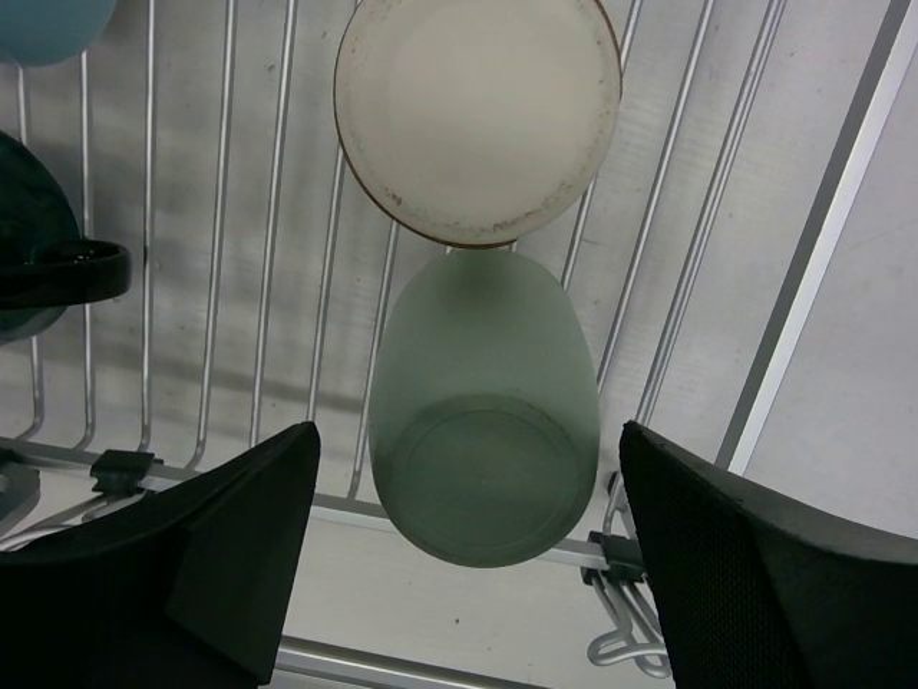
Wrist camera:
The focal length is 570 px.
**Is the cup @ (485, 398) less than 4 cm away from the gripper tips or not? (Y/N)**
Y

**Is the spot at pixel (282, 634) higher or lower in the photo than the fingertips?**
lower

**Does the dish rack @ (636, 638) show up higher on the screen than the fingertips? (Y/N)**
N

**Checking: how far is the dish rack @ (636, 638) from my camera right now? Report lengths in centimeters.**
21.3 cm

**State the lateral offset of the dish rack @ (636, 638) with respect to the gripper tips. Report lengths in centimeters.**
right: 6.5 cm

